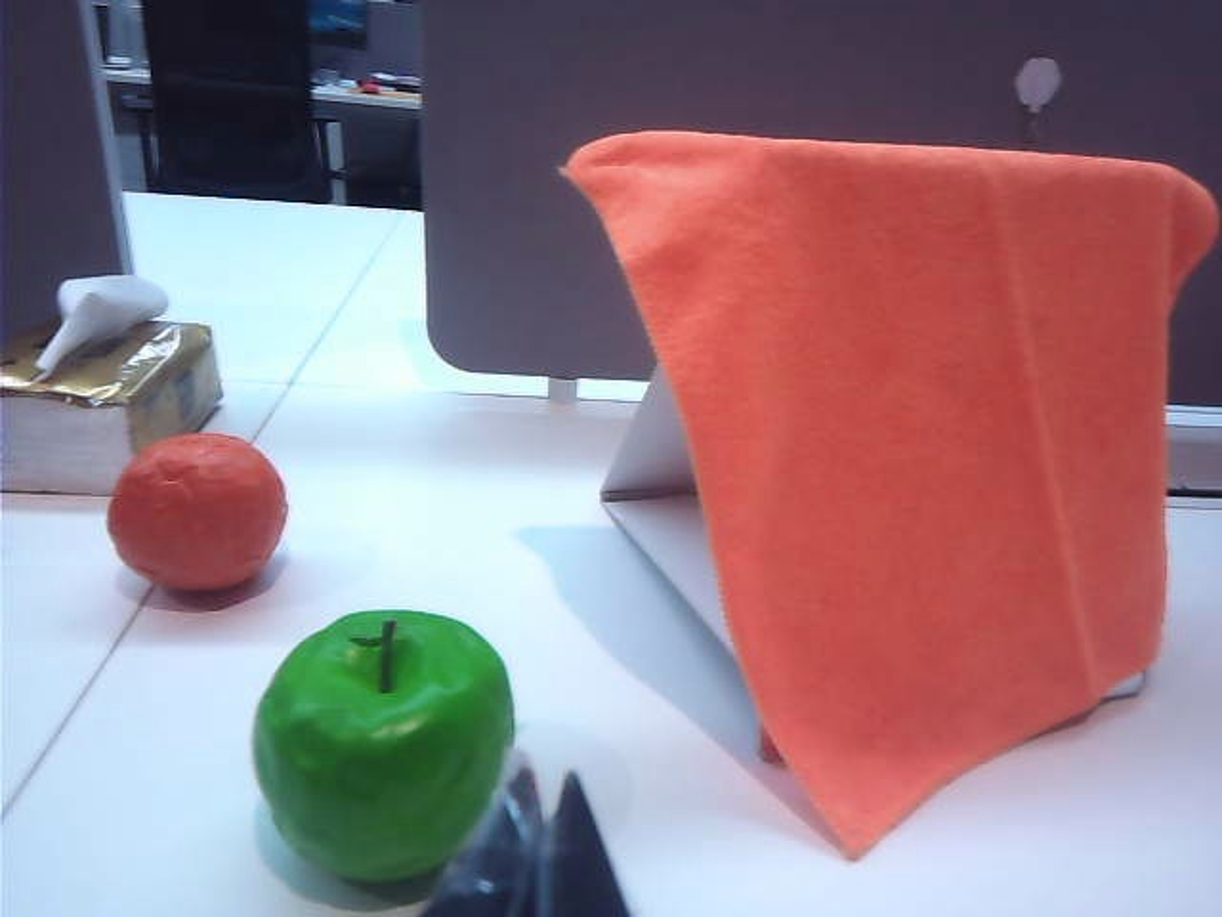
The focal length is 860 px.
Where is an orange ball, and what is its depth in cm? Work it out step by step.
Pixel: (197, 514)
Opposite edges: (196, 434), (196, 589)
Span in pixels = 589 − 434 = 155 px
Real span ≈ 6.8 cm
Depth = focal length × real span ÷ span in pixels = 860 × 6.8 ÷ 155 = 37.7 cm
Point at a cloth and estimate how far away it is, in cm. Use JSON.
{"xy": [909, 339], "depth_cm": 32.9}
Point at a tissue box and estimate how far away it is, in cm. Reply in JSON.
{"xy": [146, 386], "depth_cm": 47.8}
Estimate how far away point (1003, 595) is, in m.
0.352
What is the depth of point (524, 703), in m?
0.358
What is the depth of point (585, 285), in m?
0.619
